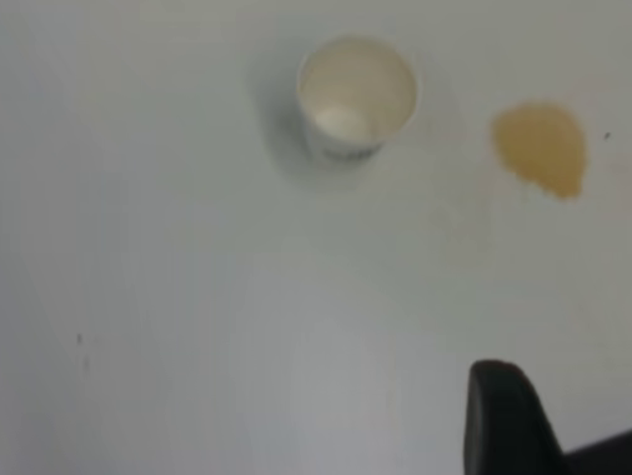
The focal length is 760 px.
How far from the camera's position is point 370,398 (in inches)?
24.23

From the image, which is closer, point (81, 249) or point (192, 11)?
point (81, 249)

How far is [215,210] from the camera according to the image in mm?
641

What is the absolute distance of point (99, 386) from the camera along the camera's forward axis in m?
0.600

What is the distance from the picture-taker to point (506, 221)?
2.164ft

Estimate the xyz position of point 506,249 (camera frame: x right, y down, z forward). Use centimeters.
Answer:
(16.3, 1.0, 65.4)

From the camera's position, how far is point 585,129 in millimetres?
686

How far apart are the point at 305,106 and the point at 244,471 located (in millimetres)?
286

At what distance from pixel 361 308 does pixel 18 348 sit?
27.2cm

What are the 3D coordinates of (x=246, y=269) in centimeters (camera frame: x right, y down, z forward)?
(-5.7, 2.6, 63.2)

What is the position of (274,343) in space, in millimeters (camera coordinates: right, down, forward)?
(-34, 86, 619)

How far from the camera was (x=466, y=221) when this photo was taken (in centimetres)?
65.7

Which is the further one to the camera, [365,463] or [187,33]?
[187,33]

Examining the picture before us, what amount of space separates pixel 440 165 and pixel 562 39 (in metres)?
0.171

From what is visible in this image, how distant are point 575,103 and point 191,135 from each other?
34.3 cm

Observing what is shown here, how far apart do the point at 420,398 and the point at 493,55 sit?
1.032ft

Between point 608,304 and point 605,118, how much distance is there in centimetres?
16.9

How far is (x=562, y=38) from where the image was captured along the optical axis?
70.5 cm

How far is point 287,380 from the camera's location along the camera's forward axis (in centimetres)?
61.3

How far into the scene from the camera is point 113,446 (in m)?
0.591
